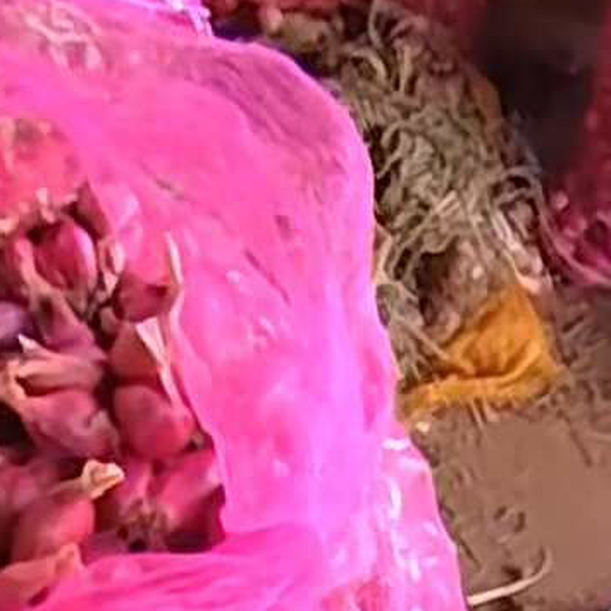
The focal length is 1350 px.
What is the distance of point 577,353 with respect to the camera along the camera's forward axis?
1225 mm

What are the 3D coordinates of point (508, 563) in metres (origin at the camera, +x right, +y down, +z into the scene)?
(0.157, 0.199, 1.041)

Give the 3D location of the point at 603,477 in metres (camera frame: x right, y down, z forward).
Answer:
(0.249, 0.144, 1.118)

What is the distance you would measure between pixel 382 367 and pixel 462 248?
768mm

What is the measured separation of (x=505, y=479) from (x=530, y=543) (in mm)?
70

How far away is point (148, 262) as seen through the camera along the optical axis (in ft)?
1.79

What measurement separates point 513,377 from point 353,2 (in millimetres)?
464

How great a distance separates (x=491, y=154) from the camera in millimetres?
1332

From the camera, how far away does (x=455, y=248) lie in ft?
3.95

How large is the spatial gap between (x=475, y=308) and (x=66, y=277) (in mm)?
692

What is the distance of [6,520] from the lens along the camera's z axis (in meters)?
0.45

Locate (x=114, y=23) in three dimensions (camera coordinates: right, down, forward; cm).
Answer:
(-16.7, -24.8, 120.5)

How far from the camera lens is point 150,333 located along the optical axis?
0.45 metres

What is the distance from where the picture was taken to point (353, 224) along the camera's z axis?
44.0 centimetres

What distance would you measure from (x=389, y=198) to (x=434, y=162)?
2.49 inches

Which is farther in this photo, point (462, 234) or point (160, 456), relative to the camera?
point (462, 234)

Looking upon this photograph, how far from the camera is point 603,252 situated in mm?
1279

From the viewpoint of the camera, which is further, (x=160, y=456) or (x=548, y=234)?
(x=548, y=234)

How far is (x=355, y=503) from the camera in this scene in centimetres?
40.9

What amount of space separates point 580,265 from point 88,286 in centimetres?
82.5
